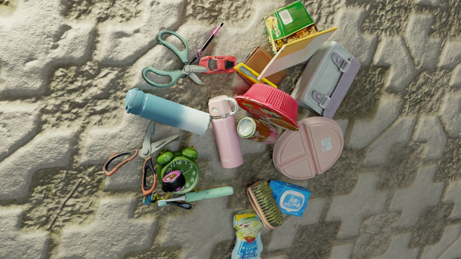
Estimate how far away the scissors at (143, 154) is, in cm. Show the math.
Edges: (179, 136), (144, 197)
Actual span across the view ≈ 18.2 cm
Span in the image = √((179 − 144)² + (197 − 136)²) = 70 px
Focal length ≈ 330 px
Distance from the camera = focal length × actual span / span in the image = 330 × 18.2 / 70 = 85.8 cm
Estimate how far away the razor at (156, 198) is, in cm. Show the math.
Edges: (142, 199), (191, 204)
Actual span across the view ≈ 13.8 cm
Span in the image = √((191 − 142)² + (204 − 199)²) = 49 px
Distance from the camera = focal length × actual span / span in the image = 330 × 13.8 / 49 = 92.9 cm
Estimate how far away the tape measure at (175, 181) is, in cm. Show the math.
Edges: (162, 181), (185, 181)
Actual span across the view ≈ 6.0 cm
Span in the image = 185 − 162 = 23 px
Distance from the camera = focal length × actual span / span in the image = 330 × 6.0 / 23 = 86.1 cm
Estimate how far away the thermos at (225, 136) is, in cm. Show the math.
Edges: (221, 95), (233, 168)
Actual span across the view ≈ 20.5 cm
Span in the image = √((233 − 221)² + (168 − 95)²) = 74 px
Distance from the camera = focal length × actual span / span in the image = 330 × 20.5 / 74 = 91.4 cm
